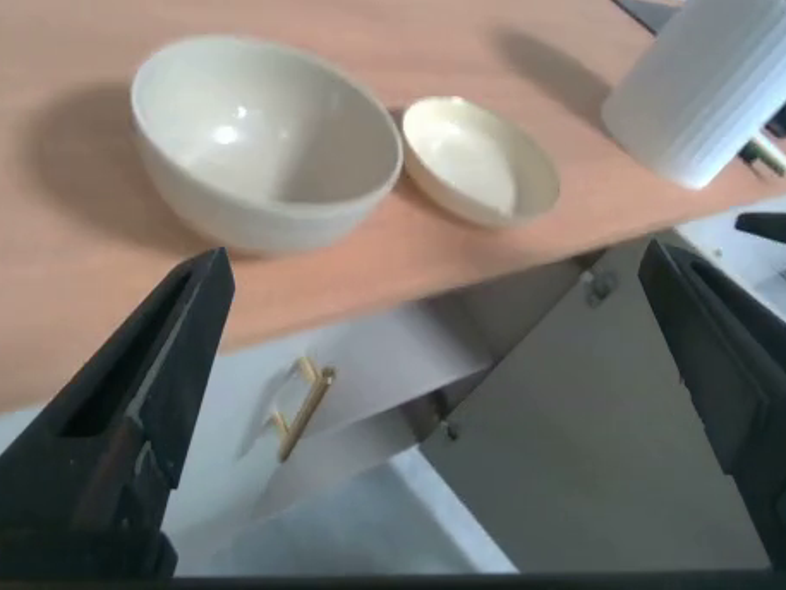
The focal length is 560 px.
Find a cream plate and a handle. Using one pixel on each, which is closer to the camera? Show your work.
Cream plate: pixel (481, 168), depth ≈ 47.4 cm
Handle: pixel (318, 376), depth ≈ 39.5 cm
Depths: 39.5 < 47.4
Closer to the camera: handle
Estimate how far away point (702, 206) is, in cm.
62.0
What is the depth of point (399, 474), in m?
1.083
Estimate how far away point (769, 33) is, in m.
0.506
